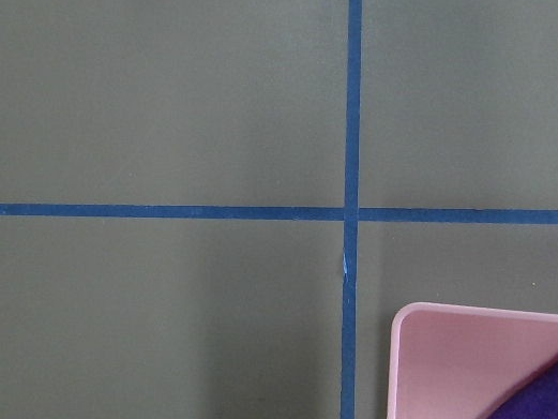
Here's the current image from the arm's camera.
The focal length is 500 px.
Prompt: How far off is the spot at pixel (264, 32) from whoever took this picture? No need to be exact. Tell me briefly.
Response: Roughly 395mm.

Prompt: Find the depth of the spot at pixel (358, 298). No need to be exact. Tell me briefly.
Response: 363mm, roughly.

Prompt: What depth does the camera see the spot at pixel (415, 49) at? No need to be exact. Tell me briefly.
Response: Approximately 375mm.

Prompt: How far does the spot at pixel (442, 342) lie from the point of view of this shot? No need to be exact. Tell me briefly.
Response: About 347mm.

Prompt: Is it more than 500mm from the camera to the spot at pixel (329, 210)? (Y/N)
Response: N

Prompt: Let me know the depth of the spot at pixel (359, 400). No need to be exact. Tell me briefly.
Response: Maybe 356mm.

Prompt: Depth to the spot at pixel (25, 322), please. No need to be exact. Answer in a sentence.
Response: It's 400mm away.

